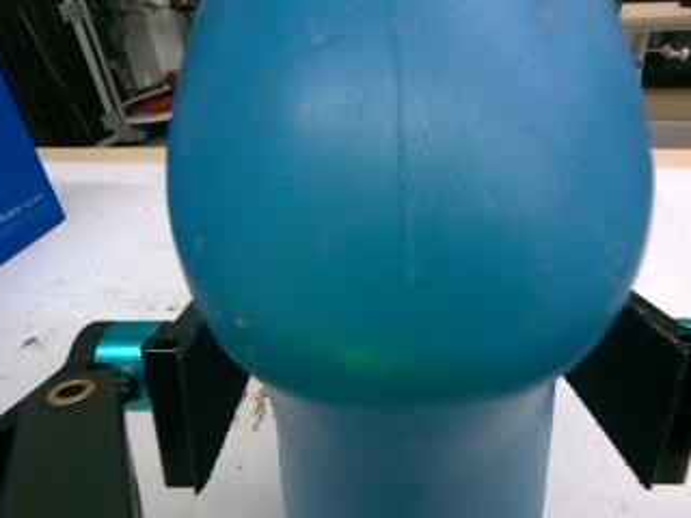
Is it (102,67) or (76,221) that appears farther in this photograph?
(102,67)

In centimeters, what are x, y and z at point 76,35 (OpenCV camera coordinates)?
(-120.1, -100.1, 210.4)

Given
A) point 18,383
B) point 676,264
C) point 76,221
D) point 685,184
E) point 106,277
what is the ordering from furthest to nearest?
point 76,221 → point 685,184 → point 106,277 → point 676,264 → point 18,383

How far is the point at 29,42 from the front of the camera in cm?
116.4

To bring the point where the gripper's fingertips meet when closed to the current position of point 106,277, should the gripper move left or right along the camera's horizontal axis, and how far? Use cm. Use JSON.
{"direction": "left", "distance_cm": 16.7}

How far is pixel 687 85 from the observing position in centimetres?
227.3

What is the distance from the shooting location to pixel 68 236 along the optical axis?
36.2cm

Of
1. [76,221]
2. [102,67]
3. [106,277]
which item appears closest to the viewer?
[106,277]

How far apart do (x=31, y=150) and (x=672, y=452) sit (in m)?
0.413

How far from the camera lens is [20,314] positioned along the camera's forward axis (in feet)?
0.933

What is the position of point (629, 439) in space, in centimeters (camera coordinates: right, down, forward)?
(4.9, 3.1, 8.0)

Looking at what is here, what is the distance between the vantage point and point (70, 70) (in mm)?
2073

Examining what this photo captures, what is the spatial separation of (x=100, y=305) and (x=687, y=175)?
1.404 ft

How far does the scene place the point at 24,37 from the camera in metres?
1.165

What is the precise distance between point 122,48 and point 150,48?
0.150 meters

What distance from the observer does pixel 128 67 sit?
104.88 inches

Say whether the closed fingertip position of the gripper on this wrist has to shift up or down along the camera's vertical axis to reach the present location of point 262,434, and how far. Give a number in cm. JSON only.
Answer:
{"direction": "down", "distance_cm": 6.8}

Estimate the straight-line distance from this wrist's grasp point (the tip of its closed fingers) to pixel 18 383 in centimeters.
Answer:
22.2

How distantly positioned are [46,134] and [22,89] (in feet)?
0.387

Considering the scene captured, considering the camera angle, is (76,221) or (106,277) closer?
(106,277)

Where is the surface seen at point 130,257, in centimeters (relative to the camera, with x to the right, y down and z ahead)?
(-14.9, -0.1, 32.8)

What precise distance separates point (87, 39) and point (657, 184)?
98.02 inches

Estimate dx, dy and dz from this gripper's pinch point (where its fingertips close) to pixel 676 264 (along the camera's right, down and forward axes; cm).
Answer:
(18.2, -0.3, 15.5)

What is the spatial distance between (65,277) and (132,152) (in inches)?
9.59

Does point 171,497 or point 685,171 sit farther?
point 685,171

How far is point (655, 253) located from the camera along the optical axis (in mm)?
277

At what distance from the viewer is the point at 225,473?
185mm
